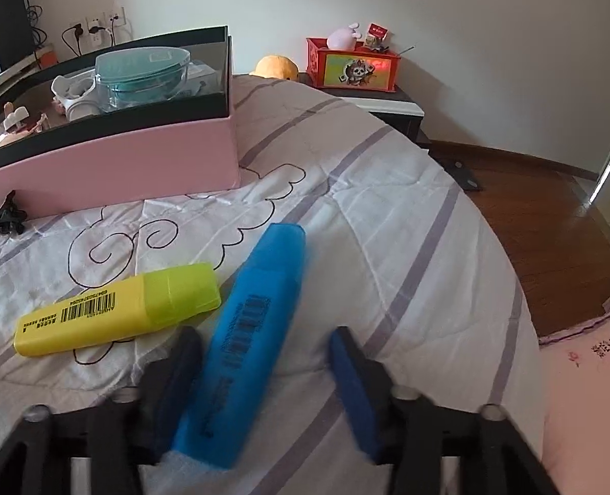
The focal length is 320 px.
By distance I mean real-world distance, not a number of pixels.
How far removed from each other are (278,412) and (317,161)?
0.15m

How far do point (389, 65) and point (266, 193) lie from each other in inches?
44.66

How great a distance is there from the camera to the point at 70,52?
33.87 inches

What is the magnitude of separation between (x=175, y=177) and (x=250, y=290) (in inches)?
3.55

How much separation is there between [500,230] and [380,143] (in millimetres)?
1341

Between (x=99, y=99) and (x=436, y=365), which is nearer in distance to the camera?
(x=436, y=365)

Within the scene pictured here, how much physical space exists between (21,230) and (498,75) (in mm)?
1890

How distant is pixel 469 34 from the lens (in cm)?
109.3

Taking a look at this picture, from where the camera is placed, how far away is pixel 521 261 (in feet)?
3.74

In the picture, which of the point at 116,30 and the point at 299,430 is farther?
the point at 116,30

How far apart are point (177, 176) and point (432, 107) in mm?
1576

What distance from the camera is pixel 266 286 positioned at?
0.12m

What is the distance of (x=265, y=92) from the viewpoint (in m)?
0.27

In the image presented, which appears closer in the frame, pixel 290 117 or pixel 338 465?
pixel 338 465

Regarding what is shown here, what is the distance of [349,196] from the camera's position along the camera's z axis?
17.4cm

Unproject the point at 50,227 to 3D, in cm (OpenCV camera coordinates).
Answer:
(-15.8, -1.4, 15.0)

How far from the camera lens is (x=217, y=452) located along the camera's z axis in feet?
0.26

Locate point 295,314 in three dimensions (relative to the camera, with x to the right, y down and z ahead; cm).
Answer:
(-0.4, 2.7, 12.5)

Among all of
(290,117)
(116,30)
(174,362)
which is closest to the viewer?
(174,362)

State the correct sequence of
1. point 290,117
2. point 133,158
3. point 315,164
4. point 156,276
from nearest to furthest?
point 156,276 < point 133,158 < point 315,164 < point 290,117

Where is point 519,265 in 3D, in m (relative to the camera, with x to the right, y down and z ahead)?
(0.928, 0.066, 1.124)

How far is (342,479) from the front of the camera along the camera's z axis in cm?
8.4

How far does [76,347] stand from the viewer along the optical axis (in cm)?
10.3
